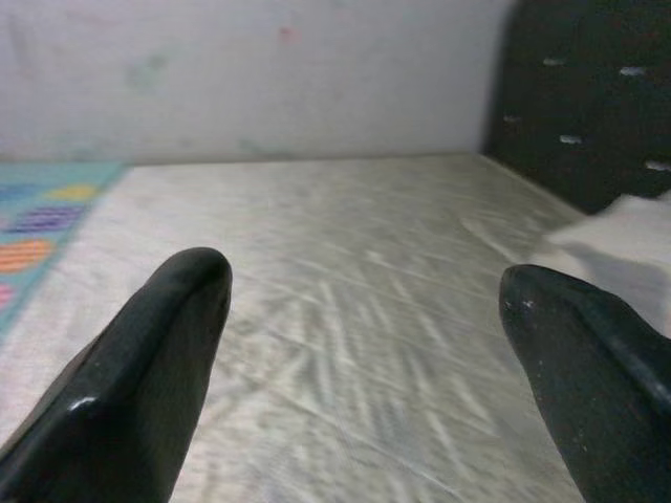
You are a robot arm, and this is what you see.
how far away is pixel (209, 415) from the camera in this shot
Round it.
Pixel (209, 415) lies at roughly 53 centimetres from the camera.
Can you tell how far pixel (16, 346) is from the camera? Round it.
Pixel (16, 346) is at a depth of 63 centimetres.
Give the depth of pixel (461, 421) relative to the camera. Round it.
Seen from the camera, pixel (461, 421) lies at a depth of 53 centimetres.
